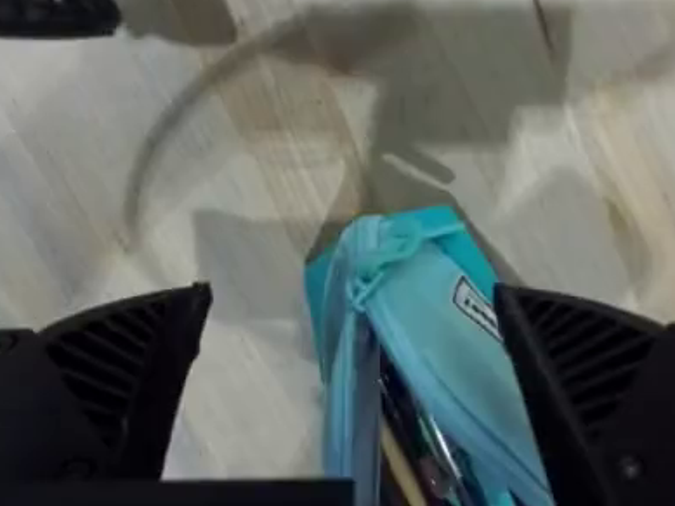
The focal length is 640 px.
> Estimate the camera's range to the point at 316,297. Round it. Say it as you would aloud.
twenty-nine centimetres
> How far does the camera sit from the pens at 434,465? Round it. Say it as you would aloud.
twenty-nine centimetres
> The point at 235,51 is how far from the camera? Round it. Say it as you would aloud.
twenty-seven centimetres
> distance the pens at 434,465 and the point at 77,193
Round it. Say it as you would aloud.
twenty-one centimetres
> Tell me which of the point at 179,468 and the point at 642,4 sits nearer to the lens.
the point at 642,4
> How much distance separates the camera from the point at 422,401? Round it. Say it as you would aloud.
twenty-one centimetres
> What's the as-the-crow-flies distance from the point at 316,297 to the point at 235,51? Round it. Say it as you would aloud.
eleven centimetres
> what is distance of the point at 318,271 to the camera
Round it. Say it as you would aloud.
twenty-nine centimetres
